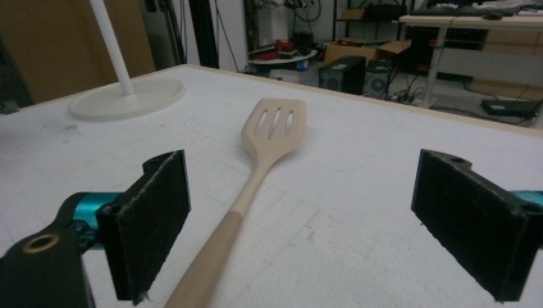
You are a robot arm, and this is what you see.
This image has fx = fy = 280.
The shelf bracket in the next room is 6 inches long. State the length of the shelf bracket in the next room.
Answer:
6 inches
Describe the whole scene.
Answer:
A slotted spatula rests on a scuffed white table, with a black gripper jaw on either side of the view. A white pole on a round base stands at the back left of the table. Behind it is a cluttered room with boxes, cables, dark equipment and another table.
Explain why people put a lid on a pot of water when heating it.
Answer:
A lid traps heat and steam, so the water boils sooner and uses less energy.
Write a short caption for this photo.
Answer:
A slotted spatula lies on a white tabletop between two black gripper jaws.
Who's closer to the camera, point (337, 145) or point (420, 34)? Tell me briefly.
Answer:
point (337, 145)
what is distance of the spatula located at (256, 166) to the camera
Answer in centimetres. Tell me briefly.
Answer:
Maybe 30.1cm.
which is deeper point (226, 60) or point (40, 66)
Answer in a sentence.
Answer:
Point (226, 60) is the farther one.
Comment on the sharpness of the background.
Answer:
Slightly soft and grainy.
